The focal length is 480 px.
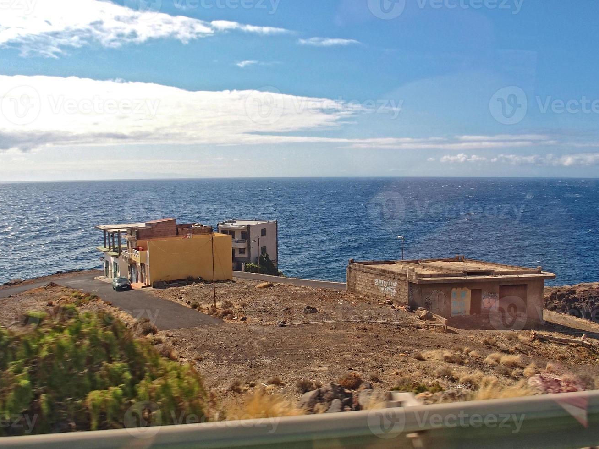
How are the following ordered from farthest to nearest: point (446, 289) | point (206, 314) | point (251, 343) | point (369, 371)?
point (446, 289), point (206, 314), point (251, 343), point (369, 371)

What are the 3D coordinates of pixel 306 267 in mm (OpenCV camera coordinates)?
(1076, 6341, 71321)

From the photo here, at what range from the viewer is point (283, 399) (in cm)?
594

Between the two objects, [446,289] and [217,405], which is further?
[446,289]

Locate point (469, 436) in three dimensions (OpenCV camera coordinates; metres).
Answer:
(1.12, 1.40, 3.20)

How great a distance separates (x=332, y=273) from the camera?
6685 cm

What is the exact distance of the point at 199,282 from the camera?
125 feet

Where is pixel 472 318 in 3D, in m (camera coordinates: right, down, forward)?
(10.63, 5.79, 29.77)

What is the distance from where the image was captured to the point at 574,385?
626cm

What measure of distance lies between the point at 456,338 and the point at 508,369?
18.9 ft

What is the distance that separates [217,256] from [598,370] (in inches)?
1228

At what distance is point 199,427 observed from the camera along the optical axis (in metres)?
2.94

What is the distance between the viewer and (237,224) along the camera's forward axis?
64626 mm

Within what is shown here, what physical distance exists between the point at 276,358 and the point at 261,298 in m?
14.9

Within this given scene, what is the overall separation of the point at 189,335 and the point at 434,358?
30.2 feet

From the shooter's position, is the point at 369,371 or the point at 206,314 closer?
the point at 369,371

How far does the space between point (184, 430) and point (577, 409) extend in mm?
2610

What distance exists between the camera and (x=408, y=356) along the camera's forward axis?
15.1 metres

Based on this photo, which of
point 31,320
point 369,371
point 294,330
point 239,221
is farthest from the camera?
point 239,221

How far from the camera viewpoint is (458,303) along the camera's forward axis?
2987cm

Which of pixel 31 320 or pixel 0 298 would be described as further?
pixel 0 298

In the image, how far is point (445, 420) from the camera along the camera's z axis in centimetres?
316

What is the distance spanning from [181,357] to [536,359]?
12681 mm
